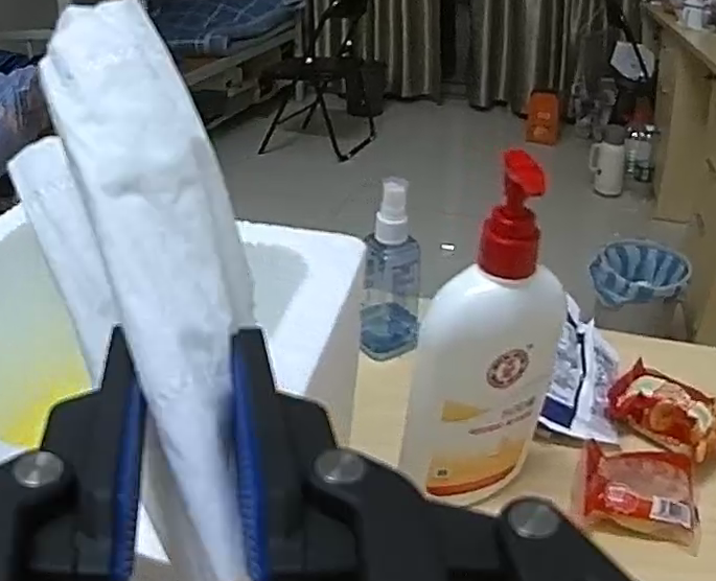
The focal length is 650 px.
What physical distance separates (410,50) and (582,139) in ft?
3.630

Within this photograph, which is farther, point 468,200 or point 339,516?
point 468,200

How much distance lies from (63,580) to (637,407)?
384 mm

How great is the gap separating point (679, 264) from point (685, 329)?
0.989 feet

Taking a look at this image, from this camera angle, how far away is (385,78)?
335.1cm

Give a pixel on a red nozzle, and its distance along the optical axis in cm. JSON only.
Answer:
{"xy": [510, 247], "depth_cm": 27.2}

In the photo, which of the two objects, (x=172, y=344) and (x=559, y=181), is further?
(x=559, y=181)

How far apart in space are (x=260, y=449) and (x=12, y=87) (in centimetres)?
166.1

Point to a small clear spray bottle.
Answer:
[391, 274]

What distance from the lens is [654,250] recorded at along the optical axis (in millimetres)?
1588

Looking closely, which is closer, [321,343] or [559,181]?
[321,343]

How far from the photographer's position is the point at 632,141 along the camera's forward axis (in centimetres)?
249.4

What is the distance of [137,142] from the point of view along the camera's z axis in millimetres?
117

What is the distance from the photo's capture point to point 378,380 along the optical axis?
1.458ft

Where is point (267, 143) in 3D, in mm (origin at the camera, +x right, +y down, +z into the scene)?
(-424, -692, 2958)

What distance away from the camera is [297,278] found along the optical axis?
263 mm

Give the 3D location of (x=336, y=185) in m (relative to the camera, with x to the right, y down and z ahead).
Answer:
(-0.086, -0.417, 2.550)

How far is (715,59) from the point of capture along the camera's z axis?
156.0cm

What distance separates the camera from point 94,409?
0.090 metres
